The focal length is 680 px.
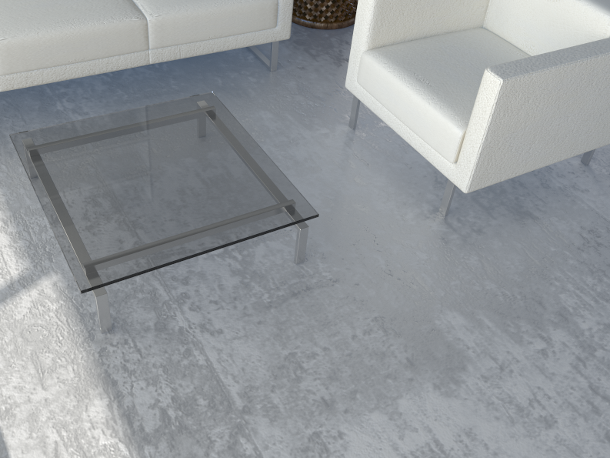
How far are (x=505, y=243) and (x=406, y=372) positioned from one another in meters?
0.70

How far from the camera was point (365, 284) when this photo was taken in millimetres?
2153

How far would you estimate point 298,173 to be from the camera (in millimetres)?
2542

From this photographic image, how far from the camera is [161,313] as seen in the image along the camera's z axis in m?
1.99

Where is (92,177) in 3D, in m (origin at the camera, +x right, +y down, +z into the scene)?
(-0.66, -0.16, 2.12)

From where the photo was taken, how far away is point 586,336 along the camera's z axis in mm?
2078

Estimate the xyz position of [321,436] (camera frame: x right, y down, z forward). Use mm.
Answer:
(41, 526, 1742)

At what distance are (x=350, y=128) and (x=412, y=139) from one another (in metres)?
0.42

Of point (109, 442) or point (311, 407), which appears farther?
point (311, 407)

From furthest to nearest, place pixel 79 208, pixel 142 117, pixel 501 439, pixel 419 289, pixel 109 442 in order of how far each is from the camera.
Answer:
1. pixel 142 117
2. pixel 419 289
3. pixel 79 208
4. pixel 501 439
5. pixel 109 442

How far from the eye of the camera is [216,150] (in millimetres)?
2282

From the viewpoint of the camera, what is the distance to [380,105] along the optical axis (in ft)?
8.38

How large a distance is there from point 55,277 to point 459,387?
122cm

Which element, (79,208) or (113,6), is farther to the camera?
(113,6)

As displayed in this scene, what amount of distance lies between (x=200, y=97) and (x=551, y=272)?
138cm

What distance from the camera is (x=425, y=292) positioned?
2151 mm

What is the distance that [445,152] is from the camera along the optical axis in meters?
2.29

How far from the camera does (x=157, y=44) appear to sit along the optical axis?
2668 mm

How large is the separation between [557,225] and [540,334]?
553mm

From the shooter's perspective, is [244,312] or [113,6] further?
[113,6]

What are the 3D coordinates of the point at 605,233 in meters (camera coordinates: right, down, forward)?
(1.08, 0.02, 2.45)

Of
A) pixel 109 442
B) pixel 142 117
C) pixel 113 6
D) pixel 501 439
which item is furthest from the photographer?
pixel 113 6

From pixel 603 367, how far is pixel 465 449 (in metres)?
0.54
